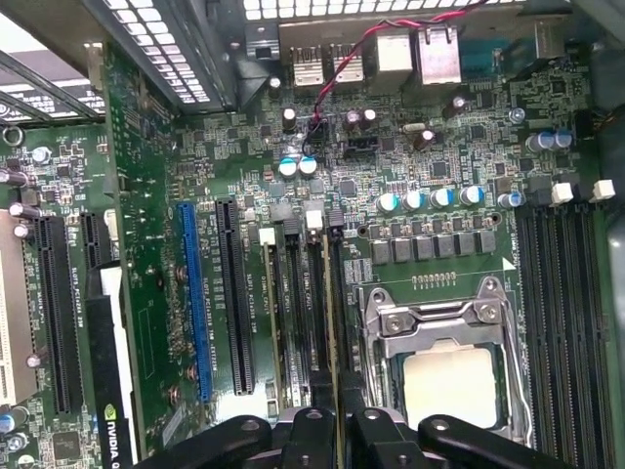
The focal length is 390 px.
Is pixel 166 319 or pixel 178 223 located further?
pixel 178 223

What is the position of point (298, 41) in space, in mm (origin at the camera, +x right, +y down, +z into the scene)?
(-6, -82, 160)

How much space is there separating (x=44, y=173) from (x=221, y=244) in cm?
9.1

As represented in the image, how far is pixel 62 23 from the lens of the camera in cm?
10.4

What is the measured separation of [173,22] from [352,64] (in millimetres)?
86

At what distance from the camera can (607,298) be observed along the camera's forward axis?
0.630ft

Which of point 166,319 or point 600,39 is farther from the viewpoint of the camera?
point 600,39

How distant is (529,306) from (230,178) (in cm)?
15.9

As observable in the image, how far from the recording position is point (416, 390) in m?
0.183

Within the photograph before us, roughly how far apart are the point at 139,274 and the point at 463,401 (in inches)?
6.12

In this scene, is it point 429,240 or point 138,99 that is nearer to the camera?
point 138,99

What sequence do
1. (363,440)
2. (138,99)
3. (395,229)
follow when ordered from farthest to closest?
(395,229) > (138,99) > (363,440)

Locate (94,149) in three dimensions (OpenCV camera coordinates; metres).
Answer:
(-0.104, -0.042, 0.182)

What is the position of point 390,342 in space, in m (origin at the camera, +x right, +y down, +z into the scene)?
(0.037, 0.049, 0.182)

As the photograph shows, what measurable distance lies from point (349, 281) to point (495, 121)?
0.108 m

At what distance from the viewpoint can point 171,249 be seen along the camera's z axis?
0.499ft

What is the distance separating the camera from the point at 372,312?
18.6cm

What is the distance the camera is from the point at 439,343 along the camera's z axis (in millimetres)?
184

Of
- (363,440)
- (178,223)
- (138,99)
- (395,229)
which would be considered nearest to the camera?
(363,440)

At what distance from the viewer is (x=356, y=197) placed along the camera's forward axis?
0.188 m

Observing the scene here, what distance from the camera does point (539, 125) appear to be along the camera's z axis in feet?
0.630

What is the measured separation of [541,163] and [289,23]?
0.139 metres

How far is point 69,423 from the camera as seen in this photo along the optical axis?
0.595 feet
